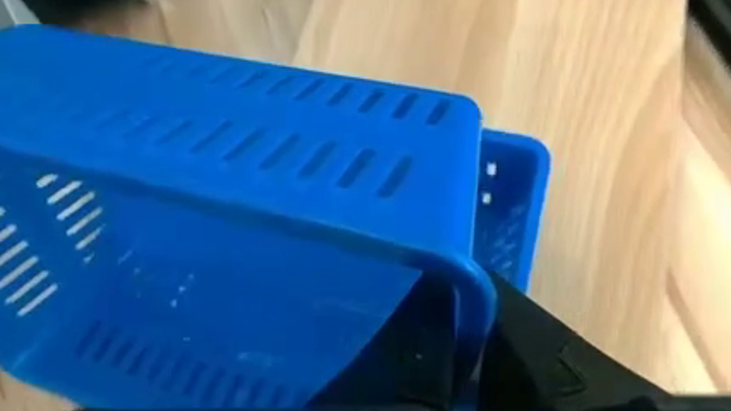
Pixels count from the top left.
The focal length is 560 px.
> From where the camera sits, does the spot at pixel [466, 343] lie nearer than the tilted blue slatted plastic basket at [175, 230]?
yes
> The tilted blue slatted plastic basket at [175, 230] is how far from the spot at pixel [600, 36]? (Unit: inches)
9.0in
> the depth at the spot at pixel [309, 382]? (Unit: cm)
16.5cm
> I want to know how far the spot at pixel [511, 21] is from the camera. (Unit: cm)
29.1cm
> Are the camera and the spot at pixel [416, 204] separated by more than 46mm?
yes
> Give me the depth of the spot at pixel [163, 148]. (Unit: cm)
10.0cm
